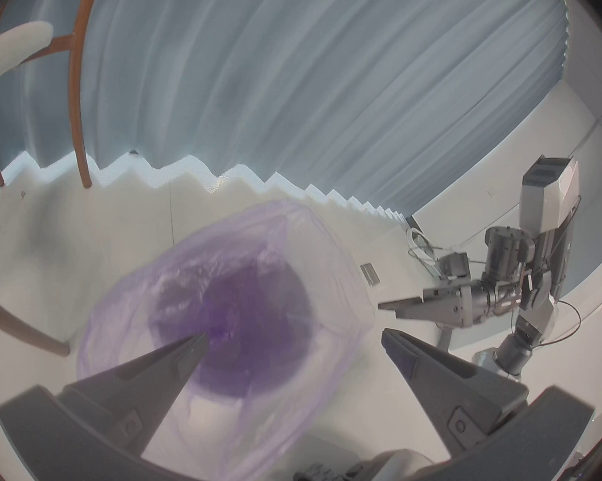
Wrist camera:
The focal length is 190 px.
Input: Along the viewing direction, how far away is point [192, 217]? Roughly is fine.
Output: About 50 cm
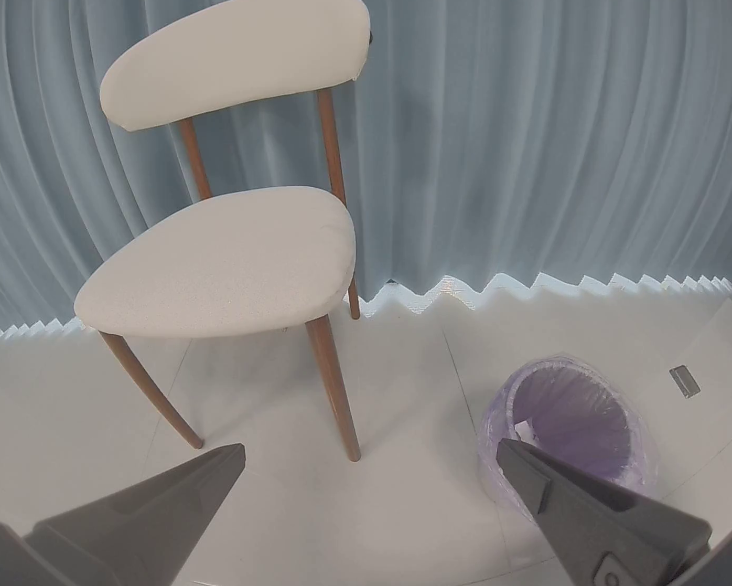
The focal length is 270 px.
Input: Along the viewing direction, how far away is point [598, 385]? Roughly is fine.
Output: About 38 cm
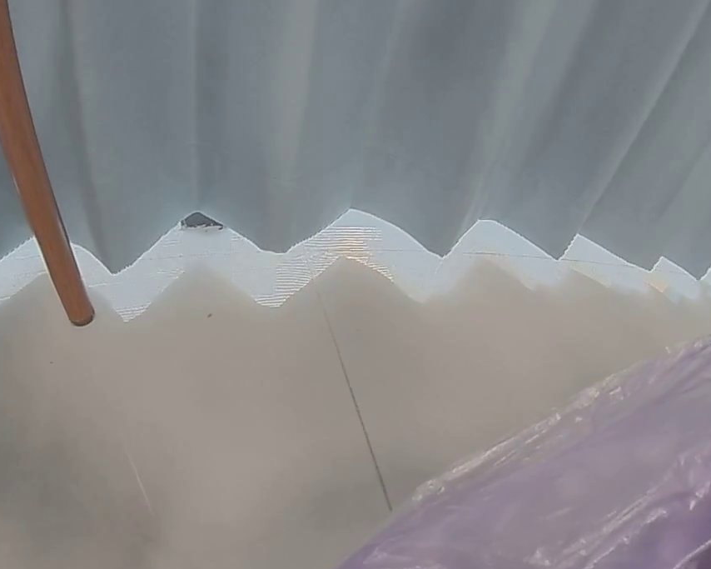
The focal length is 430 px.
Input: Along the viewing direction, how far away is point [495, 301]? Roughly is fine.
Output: About 57 cm
